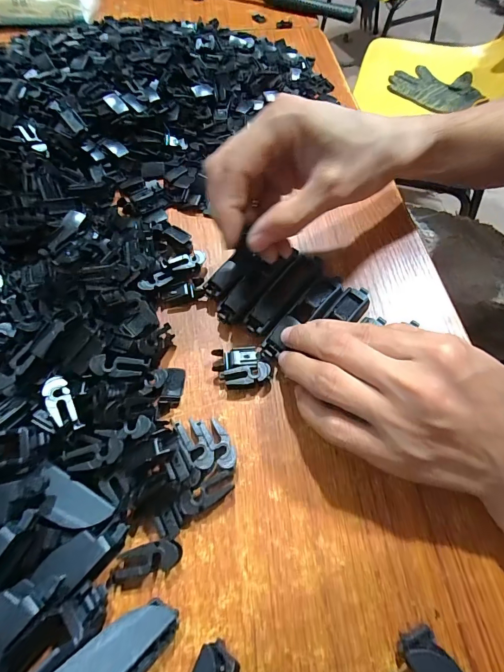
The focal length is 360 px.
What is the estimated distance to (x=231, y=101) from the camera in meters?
0.308

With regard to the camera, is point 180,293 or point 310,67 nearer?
point 180,293

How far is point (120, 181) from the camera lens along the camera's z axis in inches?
11.36

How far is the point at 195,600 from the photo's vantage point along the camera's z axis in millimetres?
190

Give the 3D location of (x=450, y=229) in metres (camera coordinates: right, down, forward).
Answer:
(0.201, -0.110, 0.329)

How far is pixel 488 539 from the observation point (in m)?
0.187

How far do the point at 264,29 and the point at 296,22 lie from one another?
0.155ft

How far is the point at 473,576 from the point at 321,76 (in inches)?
16.86

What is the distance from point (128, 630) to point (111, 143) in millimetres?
307

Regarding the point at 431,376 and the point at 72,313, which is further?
the point at 72,313

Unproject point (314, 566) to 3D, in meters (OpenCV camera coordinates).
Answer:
(0.031, 0.103, 0.190)

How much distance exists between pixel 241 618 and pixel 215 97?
0.365m

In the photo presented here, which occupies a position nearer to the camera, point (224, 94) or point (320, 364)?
point (320, 364)

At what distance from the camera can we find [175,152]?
0.968 ft

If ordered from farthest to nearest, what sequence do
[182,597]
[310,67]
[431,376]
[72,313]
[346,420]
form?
[310,67], [72,313], [182,597], [346,420], [431,376]

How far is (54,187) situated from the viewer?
10.56 inches

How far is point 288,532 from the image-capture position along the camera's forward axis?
19.6 cm

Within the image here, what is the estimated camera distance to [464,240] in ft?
1.080

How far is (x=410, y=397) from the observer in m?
0.150

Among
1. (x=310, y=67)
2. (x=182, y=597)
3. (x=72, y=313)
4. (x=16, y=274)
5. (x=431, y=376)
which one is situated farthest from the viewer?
(x=310, y=67)

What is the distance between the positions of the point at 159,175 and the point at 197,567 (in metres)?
0.266

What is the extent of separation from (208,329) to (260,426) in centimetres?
6.9

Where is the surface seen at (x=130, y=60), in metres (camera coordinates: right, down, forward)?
(-0.112, -0.257, 0.301)
